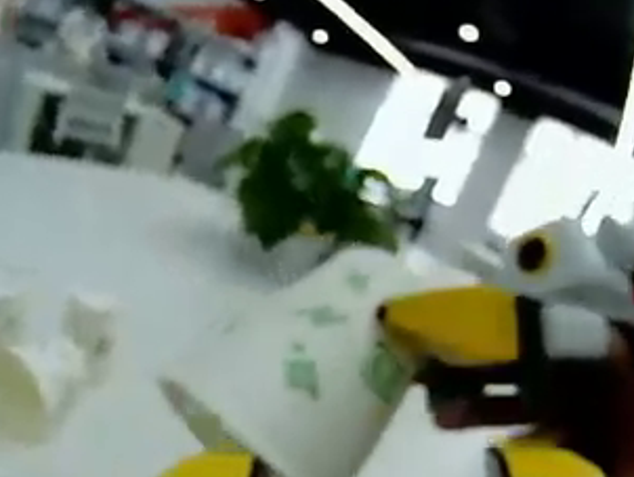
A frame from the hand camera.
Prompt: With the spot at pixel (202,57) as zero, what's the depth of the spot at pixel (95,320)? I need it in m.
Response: -5.09

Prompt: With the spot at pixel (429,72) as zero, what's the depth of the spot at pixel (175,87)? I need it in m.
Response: -2.07

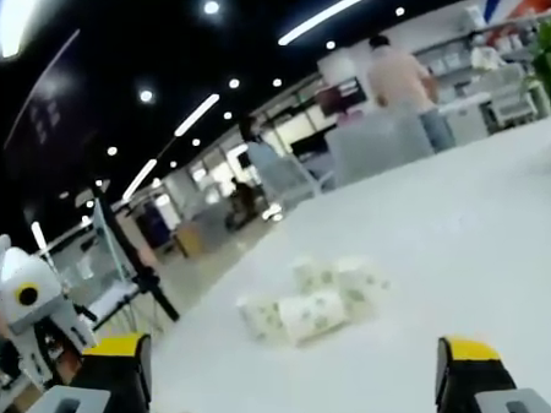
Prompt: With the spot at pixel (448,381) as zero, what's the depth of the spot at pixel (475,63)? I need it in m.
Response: 2.50

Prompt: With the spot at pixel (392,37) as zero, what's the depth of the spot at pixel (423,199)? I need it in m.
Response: -3.37

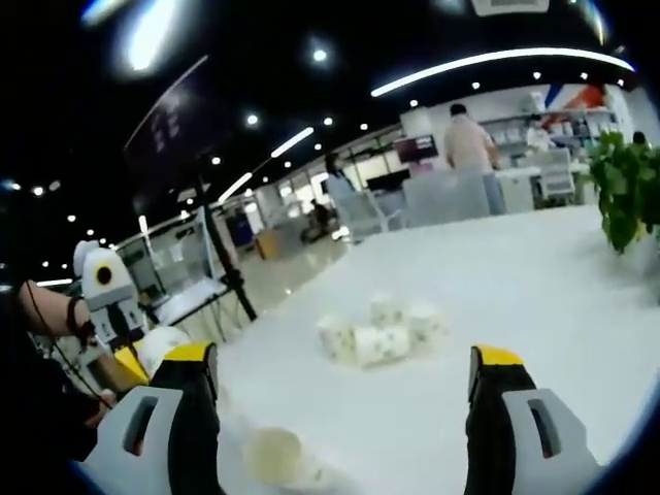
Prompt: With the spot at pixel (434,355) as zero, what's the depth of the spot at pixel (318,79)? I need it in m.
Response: 2.32

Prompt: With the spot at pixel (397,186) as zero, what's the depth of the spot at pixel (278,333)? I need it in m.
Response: -4.30

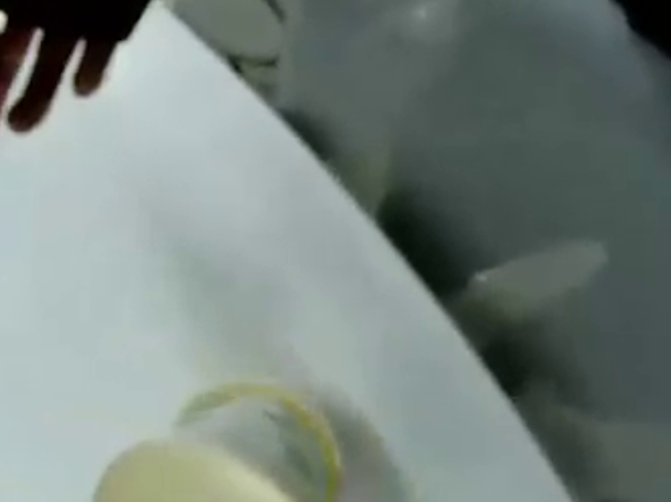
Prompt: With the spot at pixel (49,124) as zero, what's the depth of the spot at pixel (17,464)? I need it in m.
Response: -0.12

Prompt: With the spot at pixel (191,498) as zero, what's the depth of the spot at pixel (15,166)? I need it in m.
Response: 0.26

